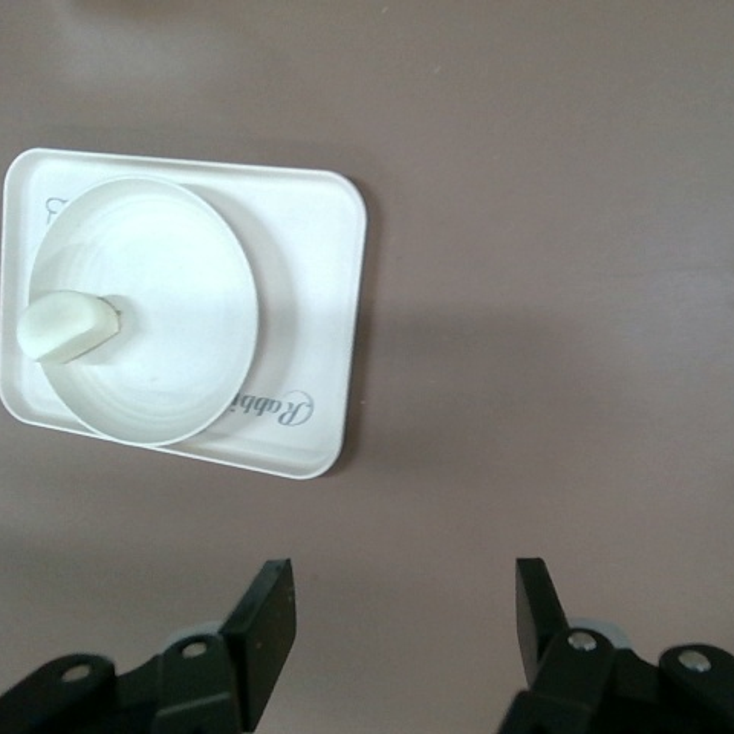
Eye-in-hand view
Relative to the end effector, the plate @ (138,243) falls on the left.
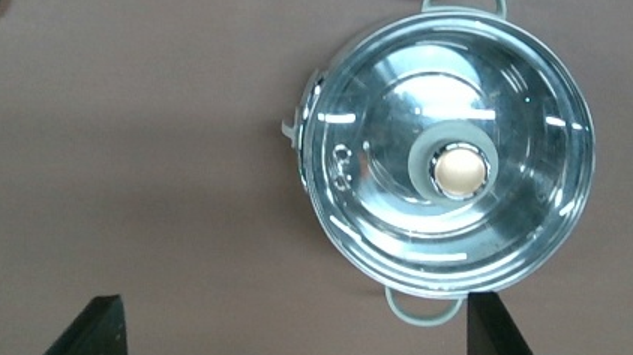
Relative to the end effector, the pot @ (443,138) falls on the right.
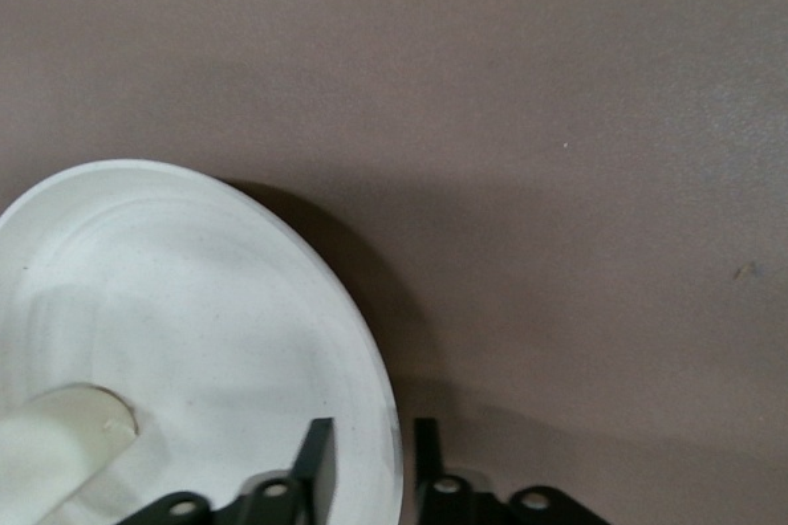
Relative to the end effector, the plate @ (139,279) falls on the left.
